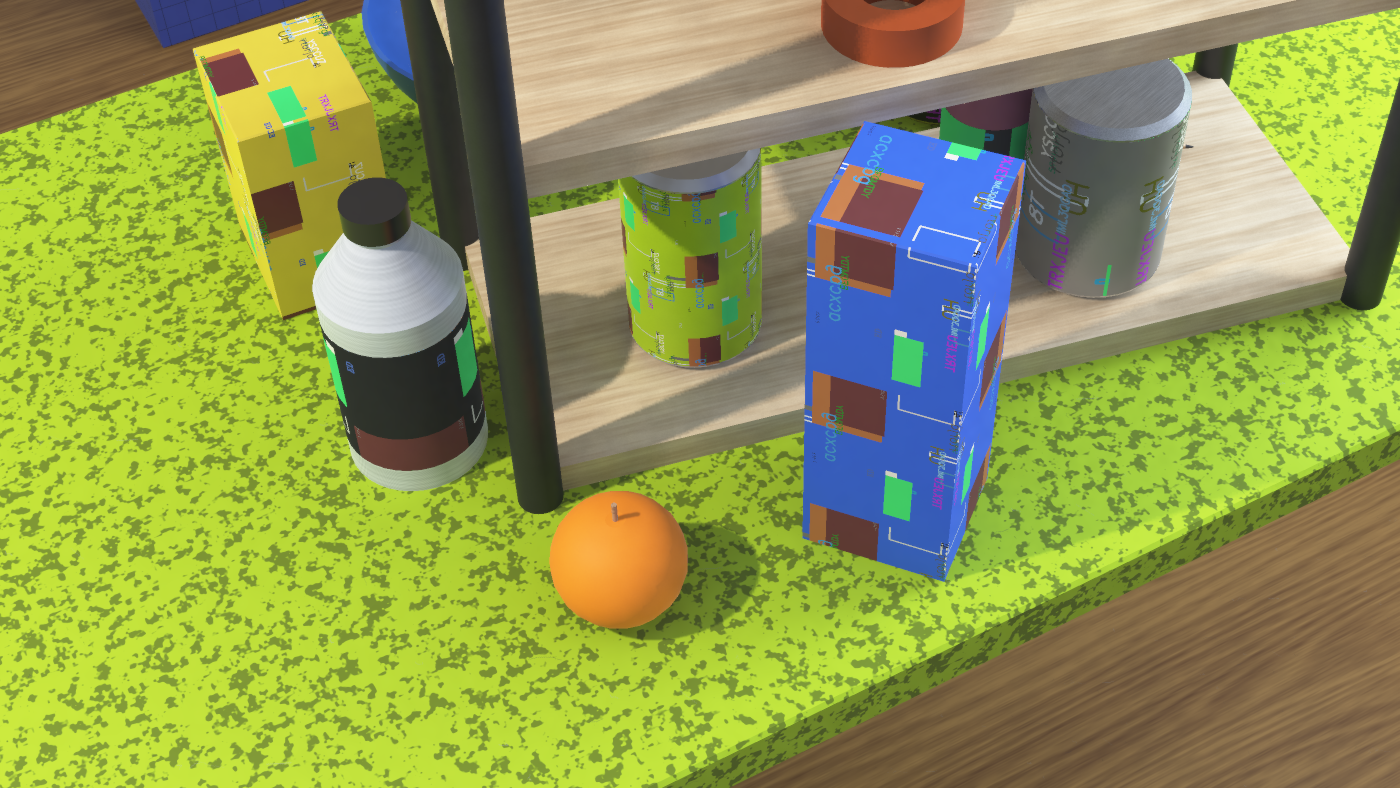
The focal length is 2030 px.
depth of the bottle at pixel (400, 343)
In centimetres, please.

88.8 cm

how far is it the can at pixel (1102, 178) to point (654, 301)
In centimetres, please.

21.8 cm

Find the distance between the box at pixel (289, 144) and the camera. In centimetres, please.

96.5 cm

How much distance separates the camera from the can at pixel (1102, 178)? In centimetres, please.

94.9 cm

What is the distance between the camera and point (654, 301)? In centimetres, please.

95.6 cm

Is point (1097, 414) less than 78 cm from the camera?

no

